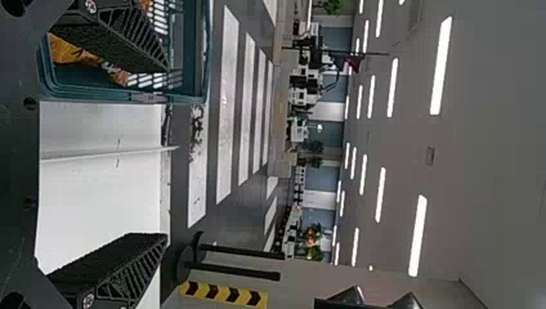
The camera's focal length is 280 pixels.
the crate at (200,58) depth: 46 cm
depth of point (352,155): 1143 cm
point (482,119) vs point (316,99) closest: point (482,119)
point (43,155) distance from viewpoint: 36 cm
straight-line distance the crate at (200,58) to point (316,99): 996 cm
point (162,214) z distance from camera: 212 cm
